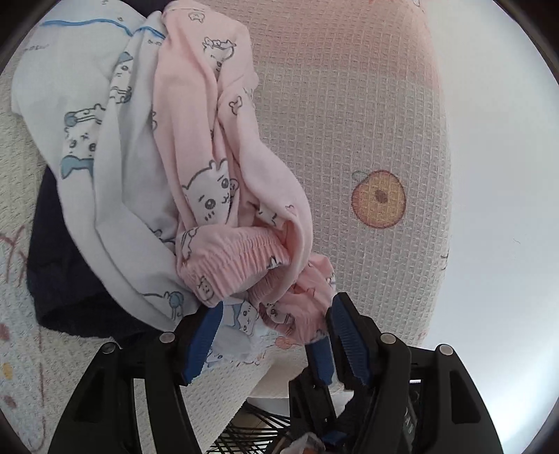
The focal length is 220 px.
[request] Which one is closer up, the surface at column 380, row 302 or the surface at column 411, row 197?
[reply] the surface at column 411, row 197
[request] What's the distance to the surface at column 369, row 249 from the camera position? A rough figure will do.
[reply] 9 inches
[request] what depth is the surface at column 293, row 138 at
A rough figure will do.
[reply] 8 inches
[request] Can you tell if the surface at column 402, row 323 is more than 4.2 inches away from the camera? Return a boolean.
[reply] true
